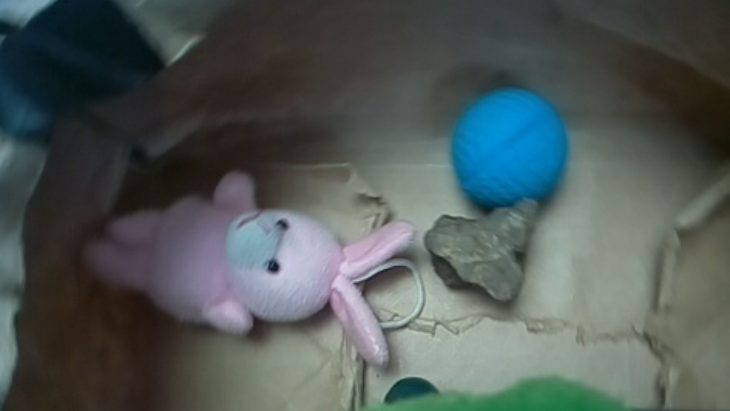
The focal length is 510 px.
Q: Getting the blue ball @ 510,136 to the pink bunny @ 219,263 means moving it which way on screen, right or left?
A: left
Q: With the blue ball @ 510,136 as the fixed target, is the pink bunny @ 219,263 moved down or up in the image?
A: up
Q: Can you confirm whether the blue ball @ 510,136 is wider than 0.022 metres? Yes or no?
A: yes
